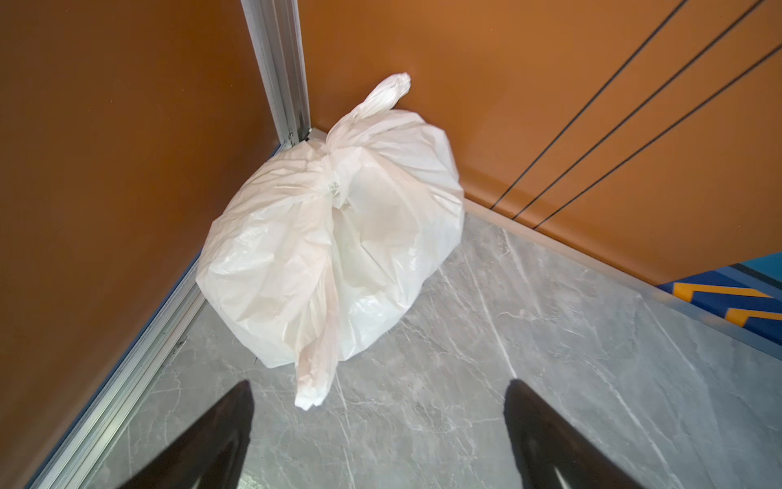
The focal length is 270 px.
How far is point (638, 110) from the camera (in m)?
0.257
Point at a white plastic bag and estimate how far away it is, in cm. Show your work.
Position in the image: (338, 254)
Edges: (238, 340), (438, 128)
Apparent size = √((438 − 238)² + (340 − 128)²) = 291 px
Physical size ≈ 26.5 cm
Depth = focal length × physical size / apparent size = 270 × 26.5 / 291 = 24.6 cm
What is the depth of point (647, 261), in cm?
39.7
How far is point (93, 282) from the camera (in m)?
0.224
